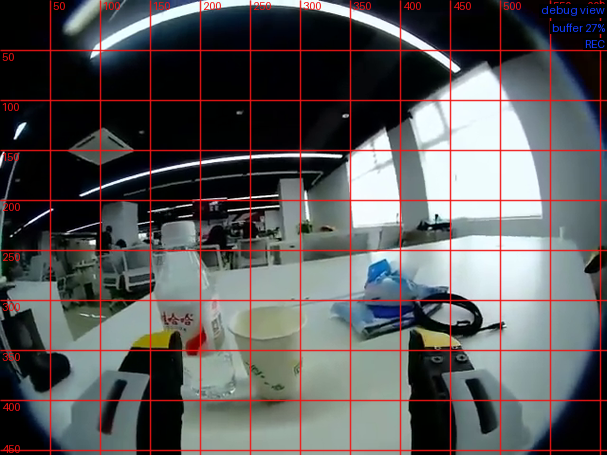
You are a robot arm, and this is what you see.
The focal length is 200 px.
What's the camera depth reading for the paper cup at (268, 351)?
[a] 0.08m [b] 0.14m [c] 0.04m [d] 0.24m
b
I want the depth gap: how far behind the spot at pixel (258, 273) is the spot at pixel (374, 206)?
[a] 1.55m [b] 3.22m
b
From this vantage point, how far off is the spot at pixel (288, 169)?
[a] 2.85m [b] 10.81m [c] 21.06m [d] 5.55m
d
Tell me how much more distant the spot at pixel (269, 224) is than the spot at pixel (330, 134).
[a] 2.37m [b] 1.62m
b
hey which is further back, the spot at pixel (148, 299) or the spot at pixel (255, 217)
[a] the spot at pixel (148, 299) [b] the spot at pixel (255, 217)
b
